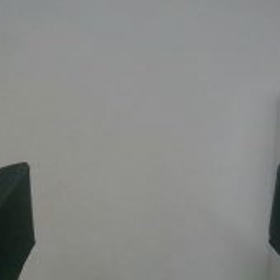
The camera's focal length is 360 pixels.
| the spot at pixel (154, 151) z distance from camera | 0.22 metres |
| the spot at pixel (69, 48) z distance from camera | 0.33 metres |
| the spot at pixel (48, 177) z distance from camera | 0.20 metres |
| the spot at pixel (263, 151) z distance from camera | 0.22 metres |
